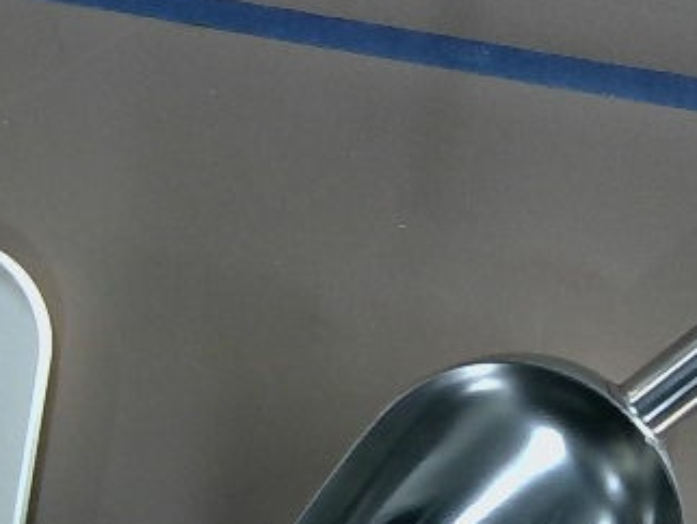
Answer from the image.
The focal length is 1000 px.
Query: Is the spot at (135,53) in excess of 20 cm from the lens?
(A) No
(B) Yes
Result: (B) Yes
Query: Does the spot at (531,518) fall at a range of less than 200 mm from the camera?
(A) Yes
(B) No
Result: (B) No
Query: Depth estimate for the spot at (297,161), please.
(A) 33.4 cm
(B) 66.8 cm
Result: (A) 33.4 cm
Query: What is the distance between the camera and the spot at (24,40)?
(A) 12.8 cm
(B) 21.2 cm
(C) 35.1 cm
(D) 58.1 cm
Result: (C) 35.1 cm
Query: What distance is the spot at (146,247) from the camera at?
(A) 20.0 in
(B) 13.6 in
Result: (B) 13.6 in
